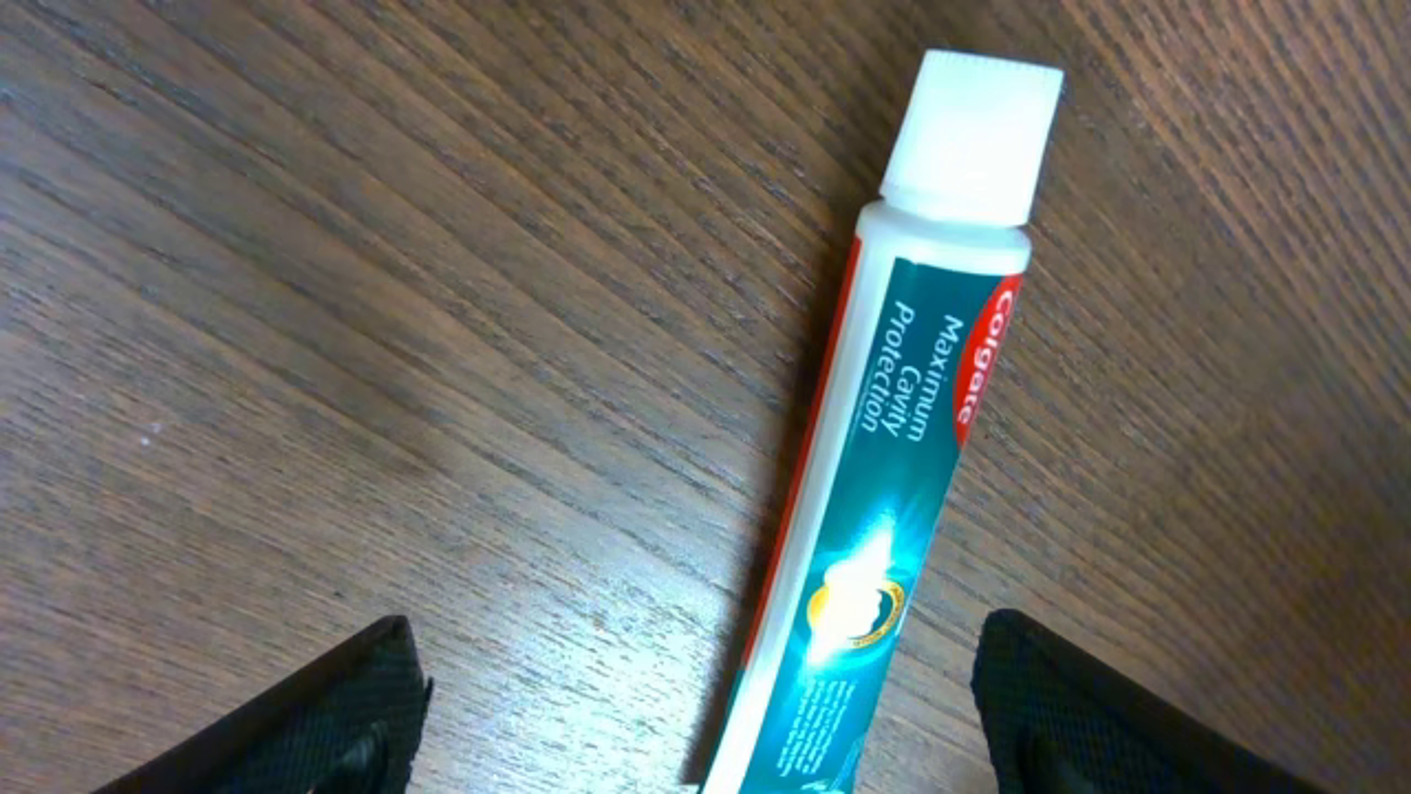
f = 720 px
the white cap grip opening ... 1.7 cm
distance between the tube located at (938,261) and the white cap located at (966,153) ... 1.3 cm
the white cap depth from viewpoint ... 8.7 cm
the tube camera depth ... 8.9 cm
